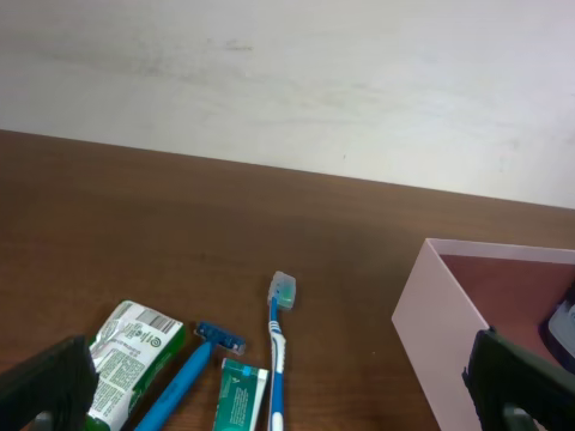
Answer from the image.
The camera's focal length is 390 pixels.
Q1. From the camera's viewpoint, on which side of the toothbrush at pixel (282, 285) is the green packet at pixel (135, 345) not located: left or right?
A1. right

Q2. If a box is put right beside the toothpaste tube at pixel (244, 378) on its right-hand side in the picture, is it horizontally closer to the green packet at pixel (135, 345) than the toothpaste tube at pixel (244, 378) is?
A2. no

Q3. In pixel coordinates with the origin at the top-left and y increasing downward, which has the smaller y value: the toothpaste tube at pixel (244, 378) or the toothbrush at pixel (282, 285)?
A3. the toothbrush

